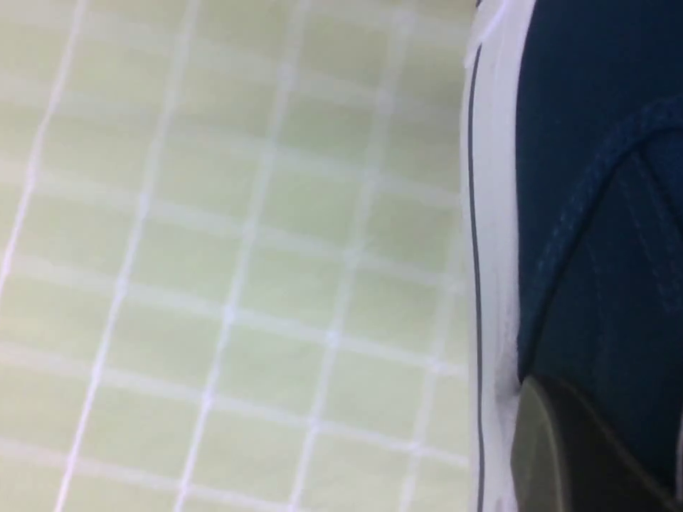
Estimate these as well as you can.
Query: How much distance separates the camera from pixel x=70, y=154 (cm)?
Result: 29.0 cm.
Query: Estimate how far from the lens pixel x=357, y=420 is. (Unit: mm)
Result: 294 mm.
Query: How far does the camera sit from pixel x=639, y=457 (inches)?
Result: 3.6 in.
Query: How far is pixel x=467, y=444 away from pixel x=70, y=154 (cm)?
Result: 22.5 cm.
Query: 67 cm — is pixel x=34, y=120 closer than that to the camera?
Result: Yes.
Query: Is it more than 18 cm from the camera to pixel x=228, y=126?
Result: Yes.
